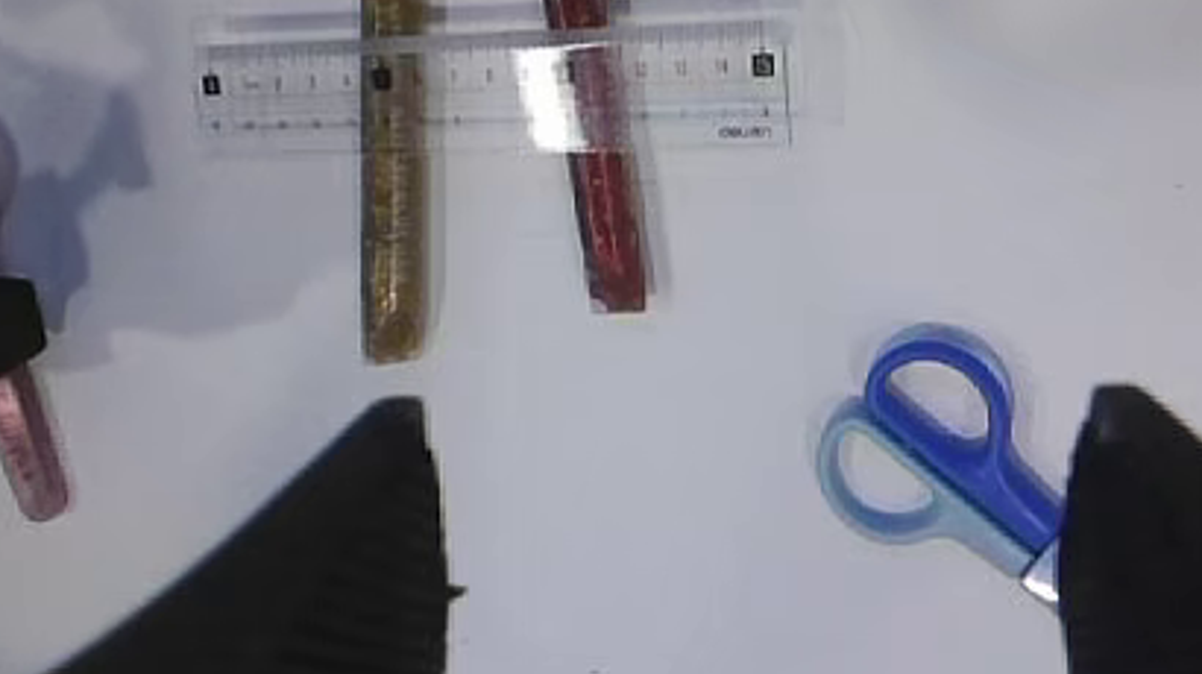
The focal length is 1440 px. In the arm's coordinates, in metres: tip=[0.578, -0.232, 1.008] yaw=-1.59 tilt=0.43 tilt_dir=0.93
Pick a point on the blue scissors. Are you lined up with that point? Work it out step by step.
Blue scissors: pixel (989, 505)
Going straight down, the gripper lands at: (1057, 77)
Error right in the image ~ -0.010 m
Error up in the image ~ -0.098 m
Image right, in the arm's axes = (cos(yaw), sin(yaw)) = (cos(-1.59), sin(-1.59)) = (-0.019, -1.000)
Image up, in the arm's axes = (-sin(yaw), cos(yaw)) = (1.000, -0.019)
Move = error right * image right + error up * image up = -0.010 * (-0.019, -1.000) + (-0.098) * (1.000, -0.019) = (-0.098, 0.012) m
Target = tip + move = (0.578, -0.232) + (-0.098, 0.012) = (0.480, -0.220) m
Length of the move = sqrt((-0.098)**2 + 0.012**2) = 0.099 m
Lined up (within 0.02 m)? 0.099 >= 0.02, so no
